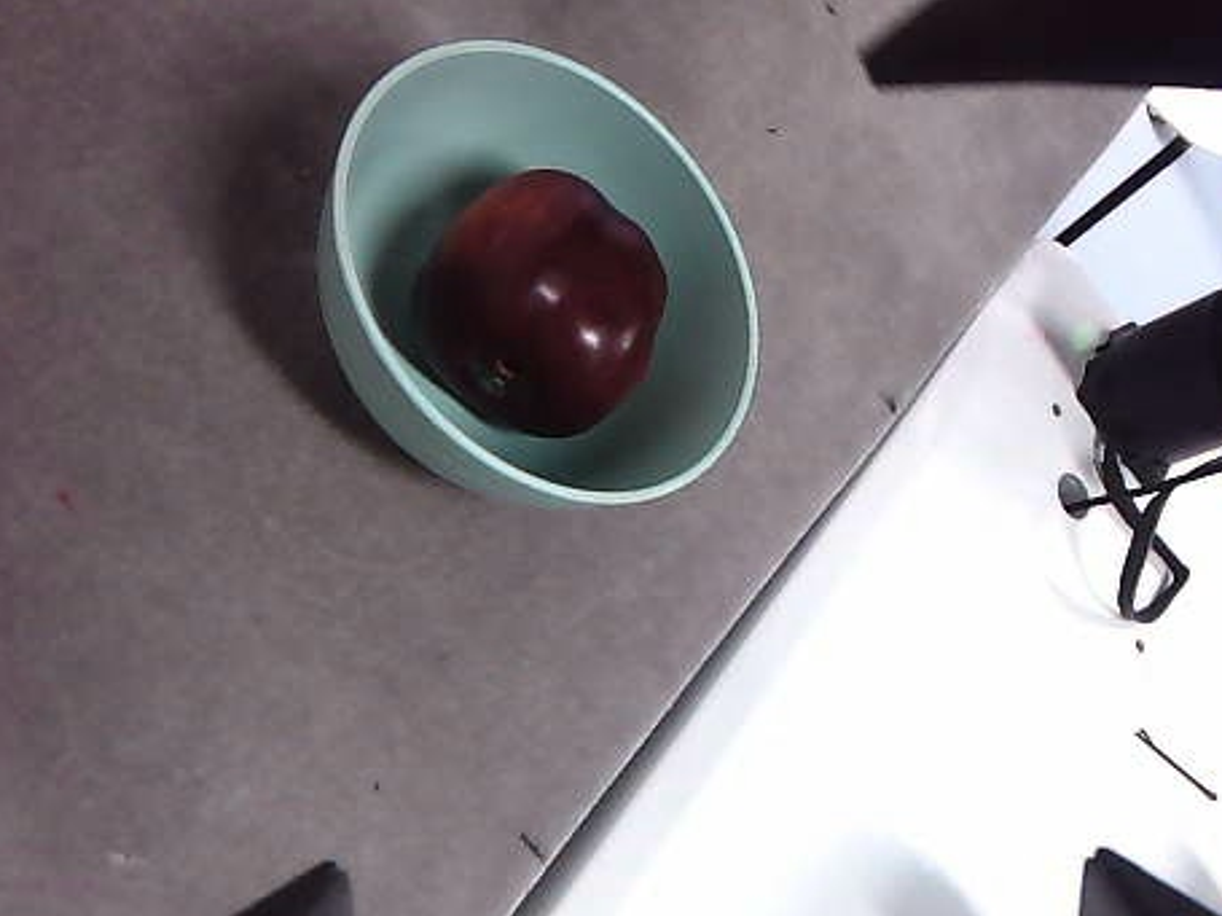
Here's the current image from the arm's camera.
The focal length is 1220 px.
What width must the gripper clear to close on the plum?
6.2 cm
